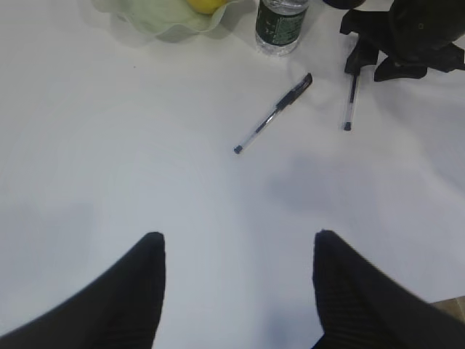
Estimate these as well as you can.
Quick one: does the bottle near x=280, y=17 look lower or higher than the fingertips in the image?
higher
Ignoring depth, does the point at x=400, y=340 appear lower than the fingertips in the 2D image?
yes
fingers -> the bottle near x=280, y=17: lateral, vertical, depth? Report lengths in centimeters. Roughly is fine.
right: 5 cm, up: 8 cm, forward: 35 cm
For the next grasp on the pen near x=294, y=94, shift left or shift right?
right
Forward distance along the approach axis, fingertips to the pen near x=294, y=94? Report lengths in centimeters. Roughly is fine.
37 cm
